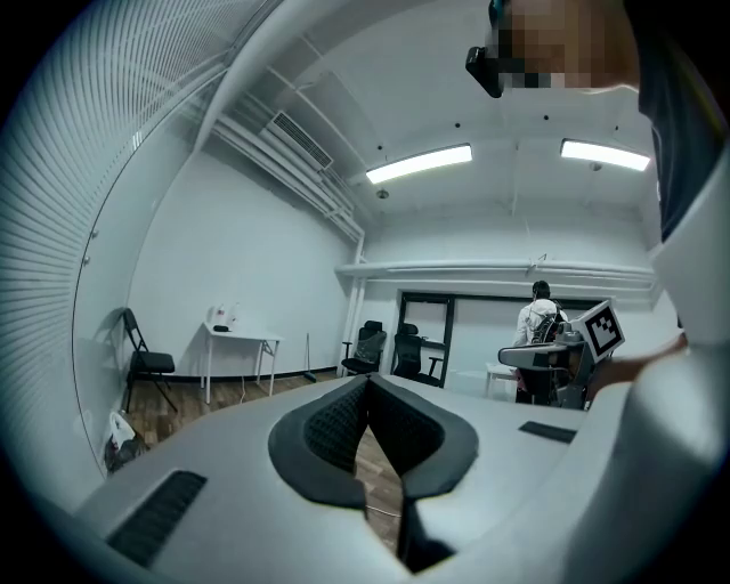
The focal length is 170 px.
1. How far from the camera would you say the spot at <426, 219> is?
3.08 m
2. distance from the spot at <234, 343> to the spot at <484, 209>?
4.41 m
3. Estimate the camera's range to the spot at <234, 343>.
1.85 m
